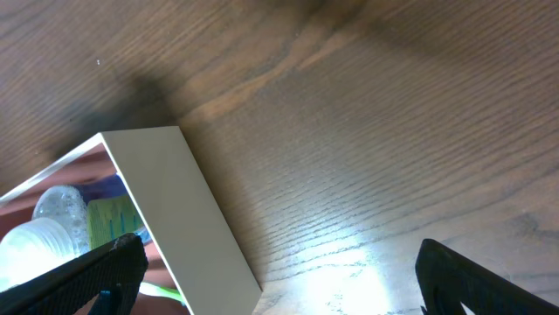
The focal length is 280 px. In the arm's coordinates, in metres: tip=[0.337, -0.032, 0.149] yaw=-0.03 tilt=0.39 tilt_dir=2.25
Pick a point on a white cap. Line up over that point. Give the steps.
White cap: pixel (36, 245)
Spot straight below the gripper: (325, 173)
Gap right in the image ≈ -0.171 m
Gap up in the image ≈ -0.034 m
Image right, in the arm's axes = (cos(yaw), sin(yaw)) = (cos(-0.03), sin(-0.03)) = (1.000, -0.030)
Image up, in the arm's axes = (-sin(yaw), cos(yaw)) = (0.030, 1.000)
Move = gap right × image right + gap up × image up = -0.171 × (1.000, -0.030) + (-0.034) × (0.030, 1.000) = (-0.172, -0.029) m
Target = tip + move = (0.337, -0.032) + (-0.172, -0.029) = (0.165, -0.061) m
Distance to move = √((-0.172)² + (-0.029)²) = 0.174 m
Lined up before the move (within 0.02 m)? 0.174 ≥ 0.02, so no
